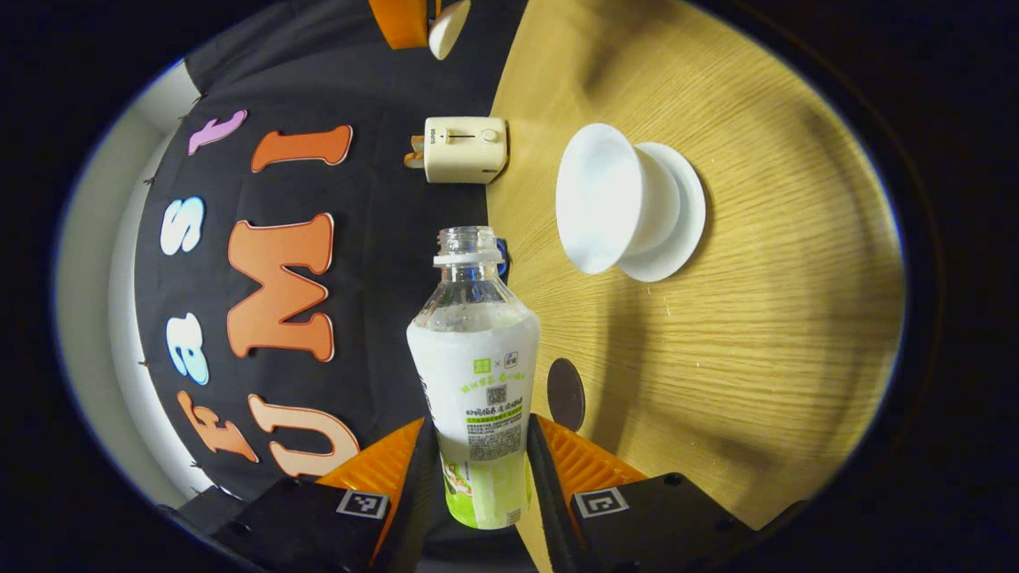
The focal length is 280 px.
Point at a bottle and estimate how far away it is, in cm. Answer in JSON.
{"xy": [475, 331], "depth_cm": 9.9}
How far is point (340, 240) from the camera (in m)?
0.57
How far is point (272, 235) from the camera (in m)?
0.53
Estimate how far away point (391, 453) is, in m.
0.10
